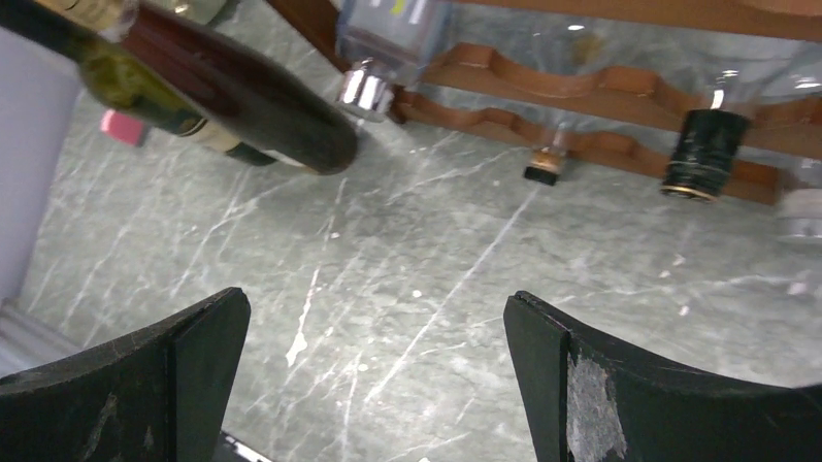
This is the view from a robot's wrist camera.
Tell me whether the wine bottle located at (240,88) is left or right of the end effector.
Left
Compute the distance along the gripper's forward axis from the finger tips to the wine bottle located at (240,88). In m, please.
0.221 metres
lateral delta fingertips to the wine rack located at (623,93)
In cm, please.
13.7 centimetres to the right
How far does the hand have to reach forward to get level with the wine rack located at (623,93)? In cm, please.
14.9 centimetres
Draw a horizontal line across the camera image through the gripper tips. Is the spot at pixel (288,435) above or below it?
Below
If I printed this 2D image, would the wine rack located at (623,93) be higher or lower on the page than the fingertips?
Higher
